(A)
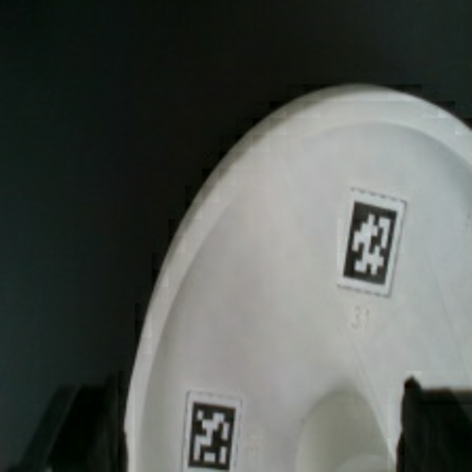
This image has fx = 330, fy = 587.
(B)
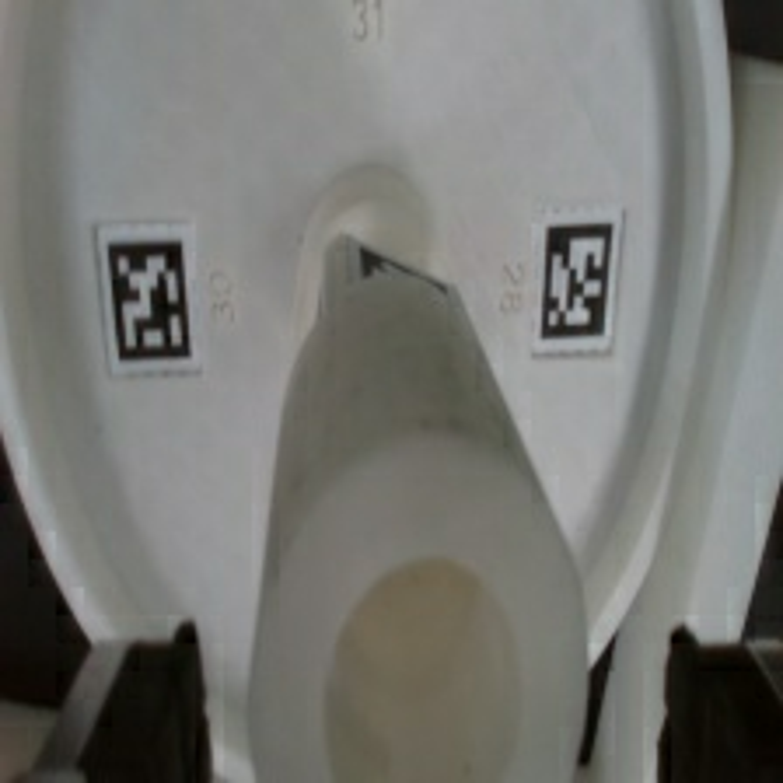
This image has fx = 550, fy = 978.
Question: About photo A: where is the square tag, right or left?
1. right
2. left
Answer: 1

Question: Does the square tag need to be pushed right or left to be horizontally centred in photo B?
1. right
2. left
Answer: 1

